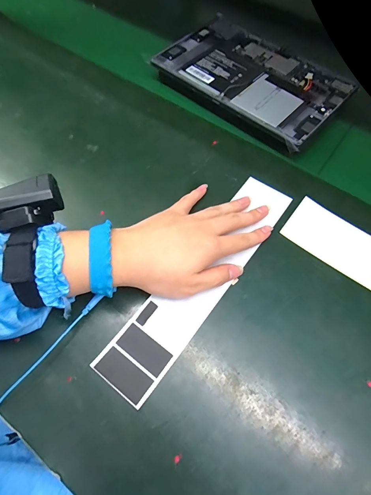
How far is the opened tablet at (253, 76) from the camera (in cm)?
43.6
